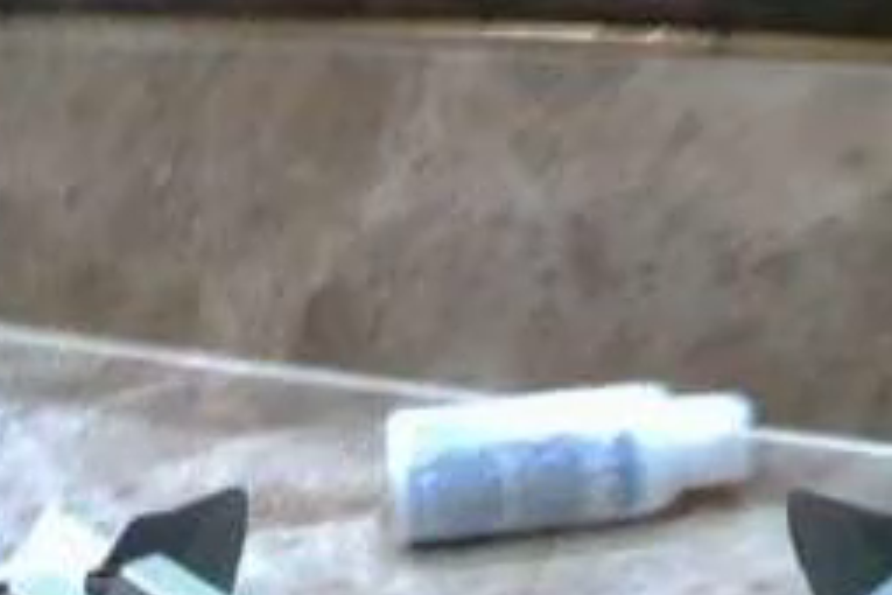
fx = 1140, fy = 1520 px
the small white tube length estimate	138mm
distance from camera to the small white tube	428mm
